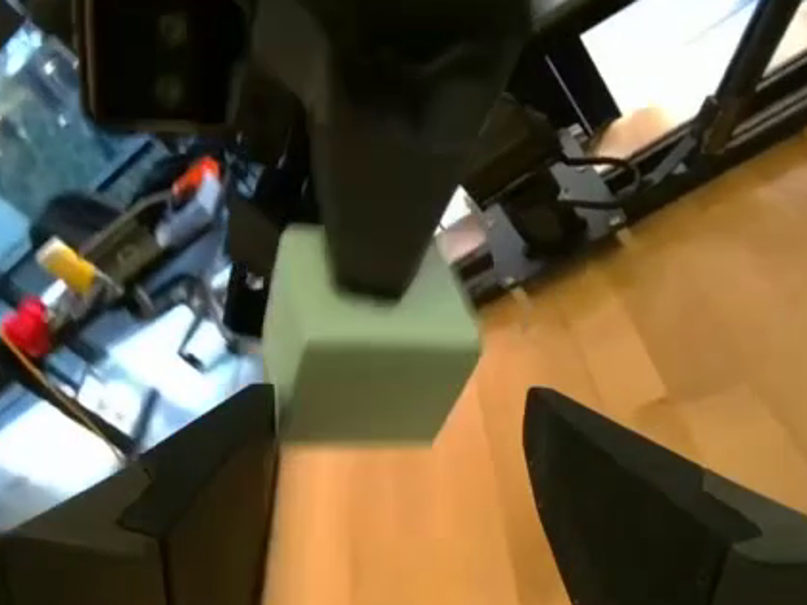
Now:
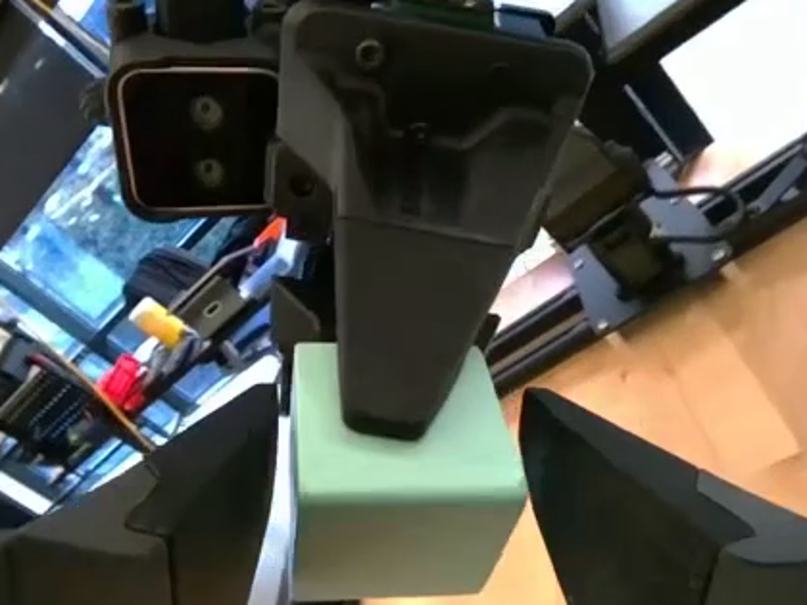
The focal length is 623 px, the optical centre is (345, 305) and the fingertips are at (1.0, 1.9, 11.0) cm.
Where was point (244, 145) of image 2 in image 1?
[202, 70]
